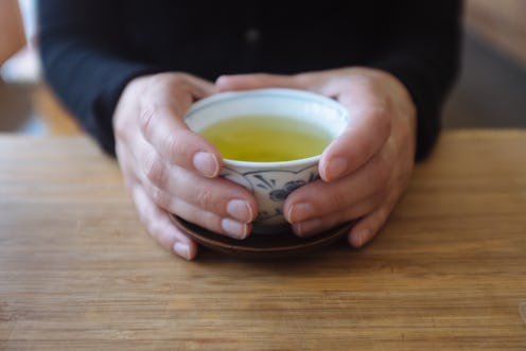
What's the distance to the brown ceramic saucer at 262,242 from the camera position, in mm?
430
